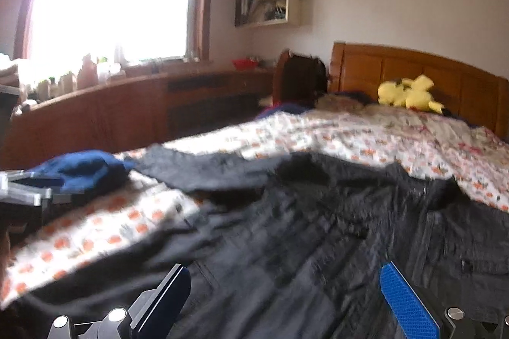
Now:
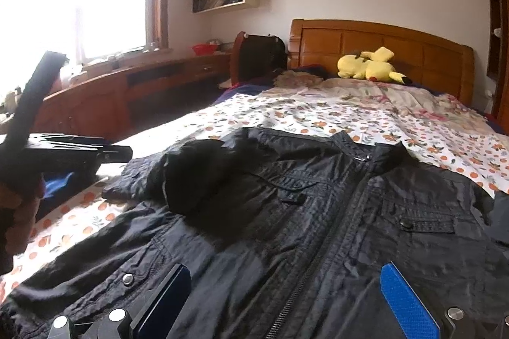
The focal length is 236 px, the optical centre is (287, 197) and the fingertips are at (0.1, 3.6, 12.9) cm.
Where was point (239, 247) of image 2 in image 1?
[305, 284]
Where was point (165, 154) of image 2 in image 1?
[208, 167]
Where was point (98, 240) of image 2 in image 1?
[130, 257]
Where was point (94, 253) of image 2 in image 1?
[123, 271]
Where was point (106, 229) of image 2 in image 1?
[141, 245]
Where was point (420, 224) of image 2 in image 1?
[479, 265]
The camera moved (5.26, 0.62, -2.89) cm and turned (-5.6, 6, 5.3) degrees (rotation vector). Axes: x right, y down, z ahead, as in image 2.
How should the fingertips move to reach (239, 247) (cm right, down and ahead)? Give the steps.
Match in image 1: (305, 284)
Lens distortion: small
Without the rotation = (305, 284) rotated by (5.6, -6, -5.3) degrees = (287, 258)
Shift in x = 287 - 239 = 48 px
Pixels from centre = 287 - 287 = 0 px
Depth = (focal length × move right - pixels from centre × move ahead) / shift = (236 × 5.26 - 0 × (-2.89)) / 48 = (1241.36 - 0) / 48 = 1241.36 / 48 = 25.9 cm
Right of the camera ≈ -5.4 cm
Down from the camera ≈ 5.6 cm
Offset = (right, down, depth) - fingertips = (-5.4, 5.6, 25.9) - (0.1, 3.6, 12.9) = (-5.5, 2.0, 13.0) cm
Would closing now pinch that exact spot? no
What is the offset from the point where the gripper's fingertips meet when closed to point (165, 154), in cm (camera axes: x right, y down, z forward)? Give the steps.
Match in image 1: (208, 167)
Lens distortion: too large to triangulate
Depth by eye ≈ 27.0 cm
Right of the camera ≈ -15.6 cm
Down from the camera ≈ -5.6 cm
Offset = (right, down, depth) - fingertips = (-15.6, -5.6, 27.0) - (0.1, 3.6, 12.9) = (-15.7, -9.2, 14.1) cm
Would closing now pinch that exact spot? no
